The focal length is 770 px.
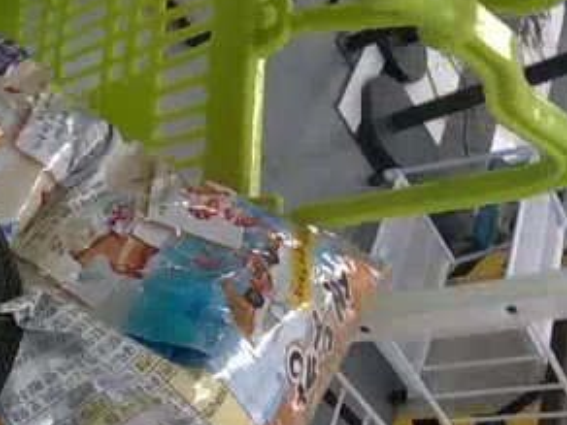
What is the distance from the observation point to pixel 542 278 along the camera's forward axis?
12.66 inches

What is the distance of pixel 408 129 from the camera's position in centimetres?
258.5

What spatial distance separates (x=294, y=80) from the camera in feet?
7.168

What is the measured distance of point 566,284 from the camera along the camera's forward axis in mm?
314
